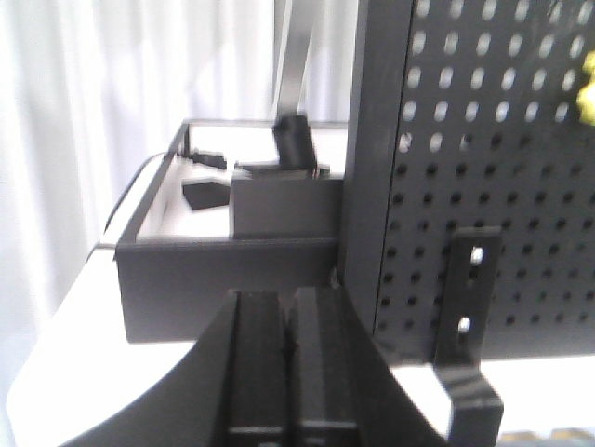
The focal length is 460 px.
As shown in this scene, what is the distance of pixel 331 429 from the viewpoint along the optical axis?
70 millimetres

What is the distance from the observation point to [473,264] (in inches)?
10.08

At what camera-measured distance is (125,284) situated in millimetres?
280

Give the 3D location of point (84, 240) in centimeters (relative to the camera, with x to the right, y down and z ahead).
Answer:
(-44.4, 8.1, 101.2)

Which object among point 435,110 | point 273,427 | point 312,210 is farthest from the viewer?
point 312,210

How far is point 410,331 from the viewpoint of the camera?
274mm

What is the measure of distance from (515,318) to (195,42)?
79.0cm

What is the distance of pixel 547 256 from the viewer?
0.865ft

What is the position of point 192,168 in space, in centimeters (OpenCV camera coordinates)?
(-10.7, -4.1, 52.5)

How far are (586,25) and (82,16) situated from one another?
2.789 feet

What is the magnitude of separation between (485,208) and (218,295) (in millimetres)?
165

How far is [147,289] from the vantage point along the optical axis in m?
0.282

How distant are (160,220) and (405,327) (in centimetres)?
23.1

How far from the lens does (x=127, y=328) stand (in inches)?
11.47

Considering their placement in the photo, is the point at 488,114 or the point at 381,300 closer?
the point at 488,114

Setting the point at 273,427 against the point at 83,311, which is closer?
the point at 273,427

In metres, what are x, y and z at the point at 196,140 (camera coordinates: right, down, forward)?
(-0.126, -0.089, 0.646)

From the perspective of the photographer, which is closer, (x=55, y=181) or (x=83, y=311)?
(x=83, y=311)

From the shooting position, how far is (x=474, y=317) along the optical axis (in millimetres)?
269

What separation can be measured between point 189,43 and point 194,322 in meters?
0.725

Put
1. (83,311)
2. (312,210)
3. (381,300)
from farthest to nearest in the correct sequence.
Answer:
(83,311), (312,210), (381,300)

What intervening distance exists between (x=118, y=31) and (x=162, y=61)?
93 mm

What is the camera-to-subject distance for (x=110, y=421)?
6.5 cm
